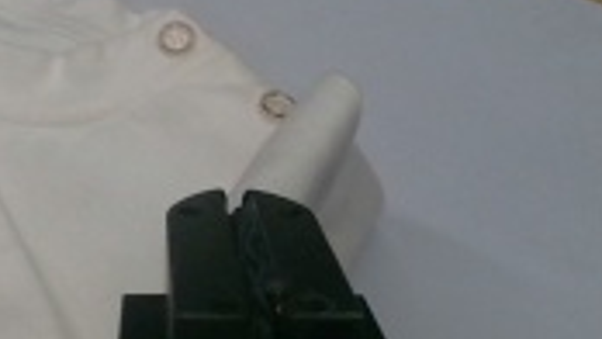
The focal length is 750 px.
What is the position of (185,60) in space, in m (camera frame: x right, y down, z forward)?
(-0.037, -0.034, 0.236)

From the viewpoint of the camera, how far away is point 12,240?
0.20 metres

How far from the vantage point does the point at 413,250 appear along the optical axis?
8.92 inches

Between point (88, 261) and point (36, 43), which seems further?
point (36, 43)

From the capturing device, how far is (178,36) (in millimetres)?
240

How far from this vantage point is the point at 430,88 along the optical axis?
0.876ft

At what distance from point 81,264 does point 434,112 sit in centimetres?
12.7

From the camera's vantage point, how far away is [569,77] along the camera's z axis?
0.918 ft

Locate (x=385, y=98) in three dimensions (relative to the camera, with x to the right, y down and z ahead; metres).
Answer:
(0.027, -0.023, 0.261)

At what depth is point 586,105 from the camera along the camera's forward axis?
0.27 meters

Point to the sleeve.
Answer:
(306,147)

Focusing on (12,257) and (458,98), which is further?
(458,98)

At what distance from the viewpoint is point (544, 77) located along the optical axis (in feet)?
0.91

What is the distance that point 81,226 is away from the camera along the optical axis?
20.9cm

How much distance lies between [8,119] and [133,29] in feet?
0.16

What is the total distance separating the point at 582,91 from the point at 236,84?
12.2 cm

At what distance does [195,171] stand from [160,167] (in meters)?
0.01

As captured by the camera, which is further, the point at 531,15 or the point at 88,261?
the point at 531,15
